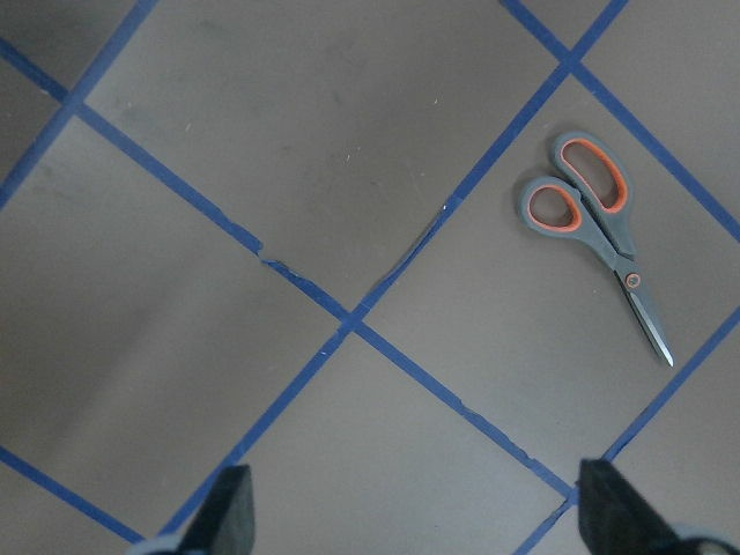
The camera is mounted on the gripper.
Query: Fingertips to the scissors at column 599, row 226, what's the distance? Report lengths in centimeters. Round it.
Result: 29cm
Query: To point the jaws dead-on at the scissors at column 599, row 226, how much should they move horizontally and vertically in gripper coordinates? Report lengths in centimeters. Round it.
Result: 15cm right, 7cm up
